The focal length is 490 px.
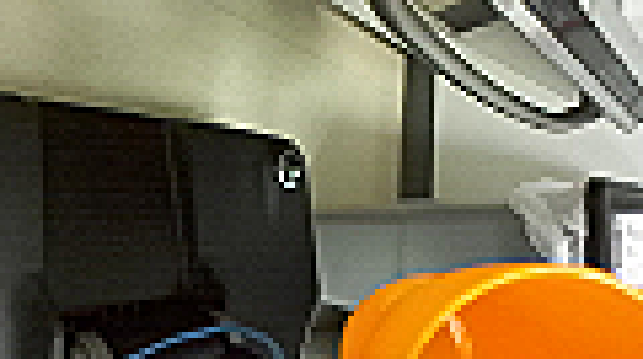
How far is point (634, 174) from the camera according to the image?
3.718ft

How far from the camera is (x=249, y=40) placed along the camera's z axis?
3.505ft

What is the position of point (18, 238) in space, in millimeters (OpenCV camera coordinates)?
(-293, 57, 443)

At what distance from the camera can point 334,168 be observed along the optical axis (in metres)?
1.273

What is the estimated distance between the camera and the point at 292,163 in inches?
29.57

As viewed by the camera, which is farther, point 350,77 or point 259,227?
point 350,77

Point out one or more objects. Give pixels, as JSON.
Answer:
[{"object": "orange bowl", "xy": [522, 340]}]

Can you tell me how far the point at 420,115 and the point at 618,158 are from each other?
51.4 centimetres

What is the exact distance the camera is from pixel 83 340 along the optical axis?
1.355 ft

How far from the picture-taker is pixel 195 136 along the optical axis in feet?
2.088

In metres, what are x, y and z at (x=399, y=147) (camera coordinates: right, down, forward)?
(0.230, -0.097, 1.501)

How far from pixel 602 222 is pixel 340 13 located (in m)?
0.848

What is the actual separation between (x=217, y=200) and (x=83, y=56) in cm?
39.2

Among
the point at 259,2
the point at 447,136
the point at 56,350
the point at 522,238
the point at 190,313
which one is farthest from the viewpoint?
the point at 447,136

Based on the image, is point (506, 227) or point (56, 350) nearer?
point (56, 350)

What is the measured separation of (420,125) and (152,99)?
851mm

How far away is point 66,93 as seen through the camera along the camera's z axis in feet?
2.548

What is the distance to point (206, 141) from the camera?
0.648 m
